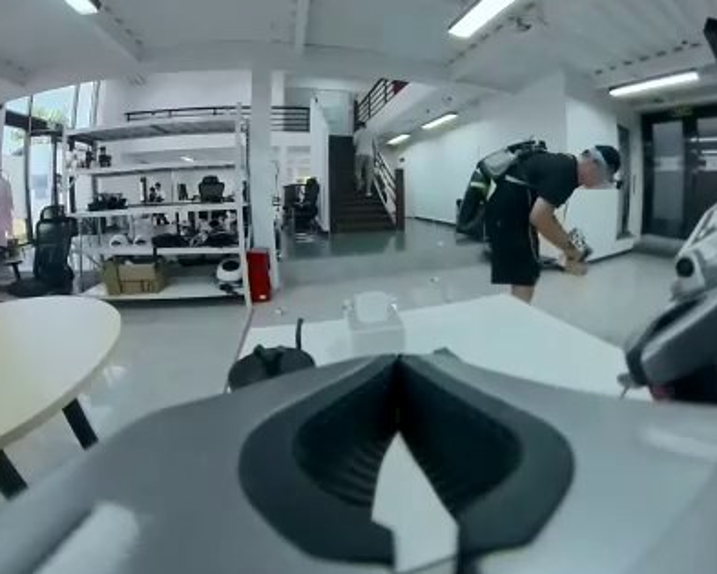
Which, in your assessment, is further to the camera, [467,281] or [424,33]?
[467,281]

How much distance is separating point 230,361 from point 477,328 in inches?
69.40

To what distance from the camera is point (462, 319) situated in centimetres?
73.8

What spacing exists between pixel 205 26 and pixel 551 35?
3579mm

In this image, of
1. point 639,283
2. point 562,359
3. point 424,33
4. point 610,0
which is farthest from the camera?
point 639,283

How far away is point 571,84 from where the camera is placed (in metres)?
2.236

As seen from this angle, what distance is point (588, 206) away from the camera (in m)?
2.883

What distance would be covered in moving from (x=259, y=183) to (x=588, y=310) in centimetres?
359.2

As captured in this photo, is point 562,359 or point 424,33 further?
point 424,33

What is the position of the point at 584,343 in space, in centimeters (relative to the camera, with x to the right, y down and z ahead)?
(51.0, 15.9, 52.9)

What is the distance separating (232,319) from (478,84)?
4072 millimetres

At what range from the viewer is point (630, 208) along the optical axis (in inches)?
127.97

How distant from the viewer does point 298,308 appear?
105.62 inches

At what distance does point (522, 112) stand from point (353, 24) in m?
2.661

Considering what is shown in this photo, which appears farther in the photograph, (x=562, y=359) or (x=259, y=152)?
(x=259, y=152)

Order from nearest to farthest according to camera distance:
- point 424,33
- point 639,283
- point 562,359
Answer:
point 562,359 < point 424,33 < point 639,283

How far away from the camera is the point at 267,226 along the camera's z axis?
2977mm

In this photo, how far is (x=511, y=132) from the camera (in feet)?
10.670

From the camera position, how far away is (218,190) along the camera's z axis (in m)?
4.470

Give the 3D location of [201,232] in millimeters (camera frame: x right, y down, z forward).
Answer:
(-1579, -483, 2579)

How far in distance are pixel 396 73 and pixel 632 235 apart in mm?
4742

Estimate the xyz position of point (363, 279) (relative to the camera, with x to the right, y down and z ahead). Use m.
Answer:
(0.065, -0.084, 3.390)

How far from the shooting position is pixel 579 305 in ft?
7.409
